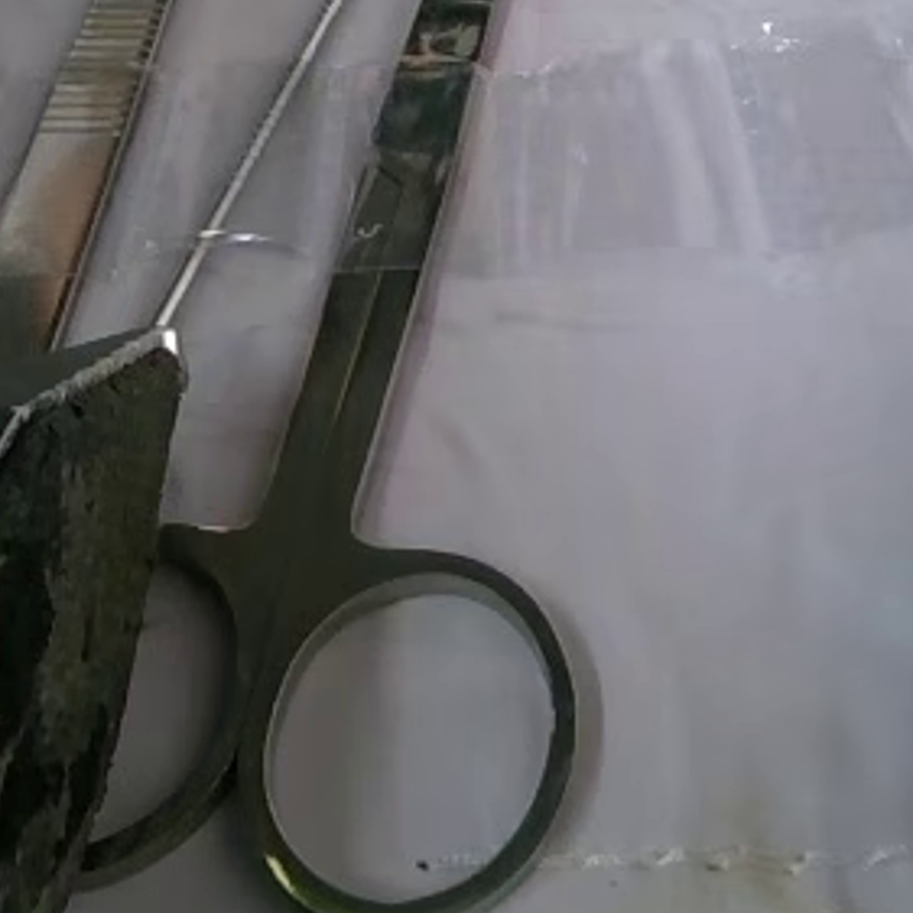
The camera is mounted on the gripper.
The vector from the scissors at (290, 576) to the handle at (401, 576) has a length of 0.8 cm.
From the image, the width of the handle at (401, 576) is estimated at 2.2 cm.
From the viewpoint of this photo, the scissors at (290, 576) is 9.6 cm away.
